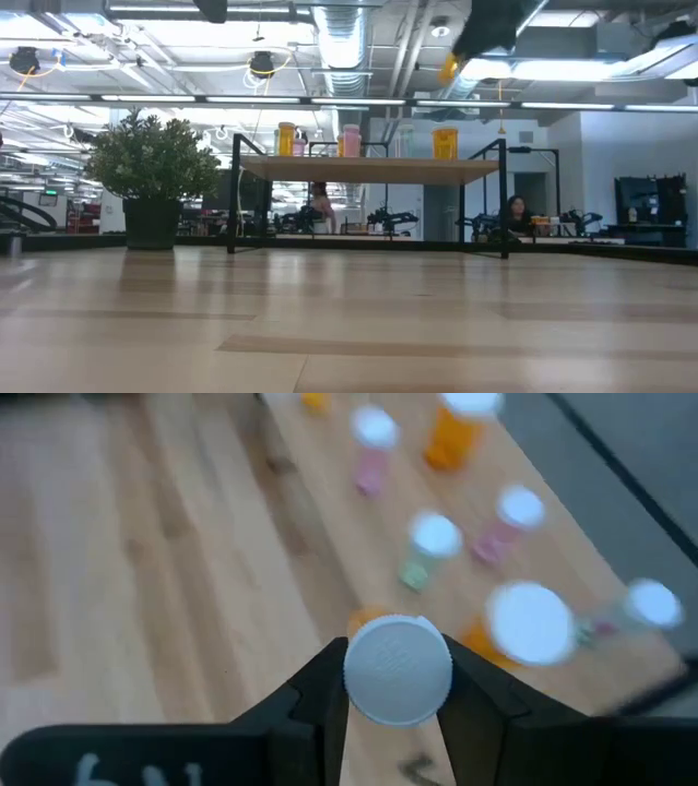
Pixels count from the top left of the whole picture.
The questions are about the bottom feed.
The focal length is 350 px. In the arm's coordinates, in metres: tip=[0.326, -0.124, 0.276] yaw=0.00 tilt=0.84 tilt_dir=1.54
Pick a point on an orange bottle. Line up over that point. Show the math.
Orange bottle: pixel (397, 669)
Going straight down, the gripper lands at: (385, 651)
Offset right in the image ≈ 0.000 m
Offset up in the image ≈ -0.012 m
Image right, in the arm's axes = (cos(yaw), sin(yaw)) = (cos(0.00), sin(0.00)) = (1.000, 0.000)
Image up, in the arm's axes = (-sin(yaw), cos(yaw)) = (0.000, 1.000)
Move = offset right × image right + offset up × image up = 0.000 × (1.000, 0.000) + (-0.012) × (0.000, 1.000) = (0.000, -0.012) m
Target = tip + move = (0.326, -0.124) + (0.000, -0.012) = (0.326, -0.136) m
Length of the move = √(0.000² + (-0.012)²) = 0.012 m
Lined up before moving (within 0.02 m)? 0.012 < 0.02, so yes
